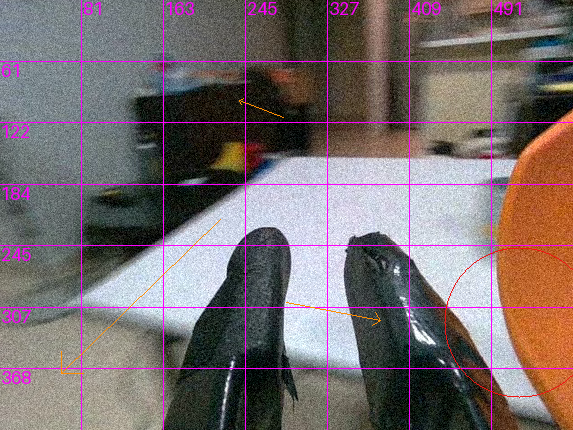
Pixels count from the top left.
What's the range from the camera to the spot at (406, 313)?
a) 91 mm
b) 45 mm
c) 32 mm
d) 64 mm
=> d
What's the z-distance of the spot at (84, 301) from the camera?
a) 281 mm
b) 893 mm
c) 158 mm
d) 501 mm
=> d
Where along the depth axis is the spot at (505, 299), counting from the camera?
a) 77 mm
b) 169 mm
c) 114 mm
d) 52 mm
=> b
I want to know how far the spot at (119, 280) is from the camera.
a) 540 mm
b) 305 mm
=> a
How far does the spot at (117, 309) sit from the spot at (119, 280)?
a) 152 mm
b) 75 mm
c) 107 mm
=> b
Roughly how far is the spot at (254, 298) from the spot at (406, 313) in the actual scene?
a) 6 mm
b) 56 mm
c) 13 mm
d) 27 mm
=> d
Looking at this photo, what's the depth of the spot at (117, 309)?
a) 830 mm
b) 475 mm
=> b
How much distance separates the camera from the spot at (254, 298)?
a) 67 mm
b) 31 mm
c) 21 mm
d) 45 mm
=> a
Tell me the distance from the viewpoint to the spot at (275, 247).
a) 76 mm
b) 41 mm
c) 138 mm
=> a
